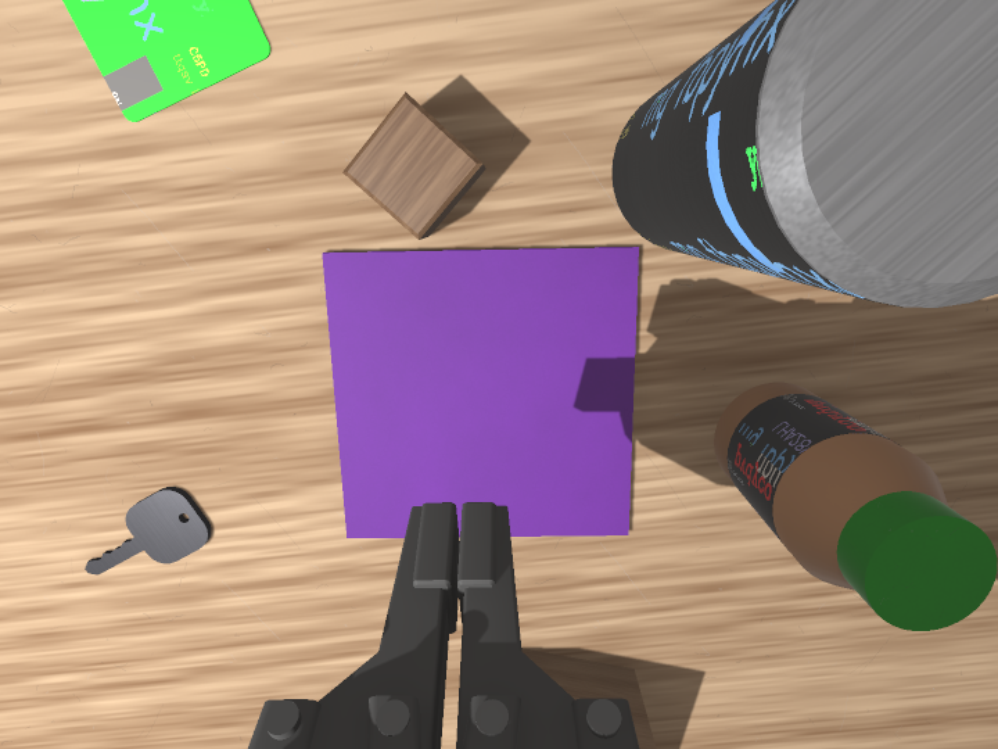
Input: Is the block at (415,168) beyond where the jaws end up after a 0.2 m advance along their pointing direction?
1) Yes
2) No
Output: 2)
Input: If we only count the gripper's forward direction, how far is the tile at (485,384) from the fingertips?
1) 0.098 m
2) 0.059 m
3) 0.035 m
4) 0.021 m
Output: 1)
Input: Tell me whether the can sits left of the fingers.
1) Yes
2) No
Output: 2)
